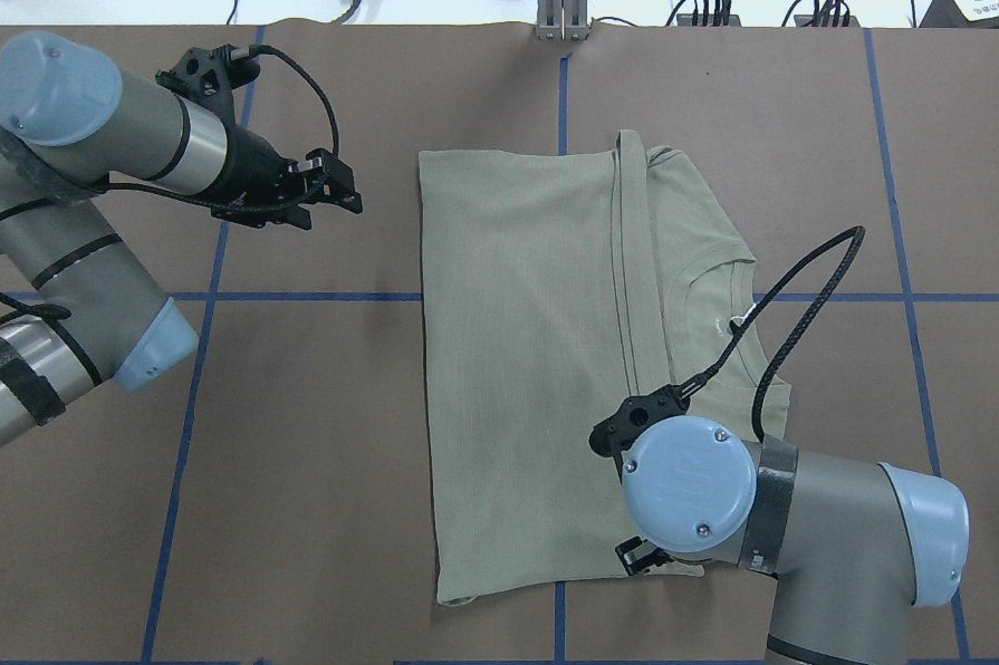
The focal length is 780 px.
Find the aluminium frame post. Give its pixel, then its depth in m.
(562, 15), 0.991 m
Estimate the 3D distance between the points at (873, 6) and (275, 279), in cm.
97.4
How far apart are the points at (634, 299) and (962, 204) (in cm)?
42.1
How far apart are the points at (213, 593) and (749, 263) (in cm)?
67.5
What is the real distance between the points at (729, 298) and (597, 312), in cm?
15.1
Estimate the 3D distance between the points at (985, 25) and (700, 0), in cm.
39.1
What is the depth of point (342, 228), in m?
0.930
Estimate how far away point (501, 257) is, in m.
0.902
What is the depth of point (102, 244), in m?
0.616
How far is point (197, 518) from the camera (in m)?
0.802
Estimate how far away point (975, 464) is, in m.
0.830
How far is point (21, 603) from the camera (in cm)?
77.1
